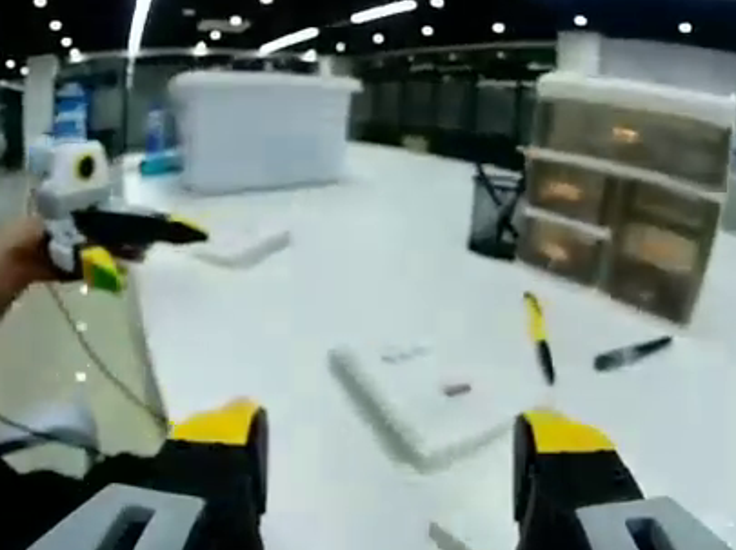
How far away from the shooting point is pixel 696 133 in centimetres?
23.4

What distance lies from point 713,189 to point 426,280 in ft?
1.01

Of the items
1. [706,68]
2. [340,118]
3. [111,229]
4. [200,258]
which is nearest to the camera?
[111,229]

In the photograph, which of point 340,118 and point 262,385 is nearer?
point 262,385

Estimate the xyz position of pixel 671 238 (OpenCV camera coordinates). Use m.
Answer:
(0.288, -0.027, 0.284)

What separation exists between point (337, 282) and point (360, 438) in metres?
0.21

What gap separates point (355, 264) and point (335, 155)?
0.48 m

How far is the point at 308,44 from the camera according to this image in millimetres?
5391

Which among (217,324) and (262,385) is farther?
(217,324)

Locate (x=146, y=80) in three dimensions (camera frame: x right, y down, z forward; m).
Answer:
(-3.627, -2.964, 4.843)

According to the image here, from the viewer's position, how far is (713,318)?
30.9 centimetres

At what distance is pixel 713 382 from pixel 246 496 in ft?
1.14

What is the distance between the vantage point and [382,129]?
562.1 centimetres

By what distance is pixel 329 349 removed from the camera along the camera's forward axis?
284 mm

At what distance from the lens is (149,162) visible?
0.92 meters

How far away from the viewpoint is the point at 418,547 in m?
0.14

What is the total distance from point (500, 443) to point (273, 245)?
35.5 centimetres

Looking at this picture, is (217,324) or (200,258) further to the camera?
(200,258)

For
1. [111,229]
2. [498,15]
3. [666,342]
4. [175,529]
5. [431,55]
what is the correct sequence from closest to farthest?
1. [175,529]
2. [666,342]
3. [111,229]
4. [498,15]
5. [431,55]

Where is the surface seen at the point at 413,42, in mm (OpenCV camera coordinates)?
(621, -3379, 4861)

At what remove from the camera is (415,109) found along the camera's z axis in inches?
206.67

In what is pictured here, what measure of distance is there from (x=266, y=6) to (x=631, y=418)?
19.201 ft

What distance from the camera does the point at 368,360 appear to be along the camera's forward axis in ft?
0.83
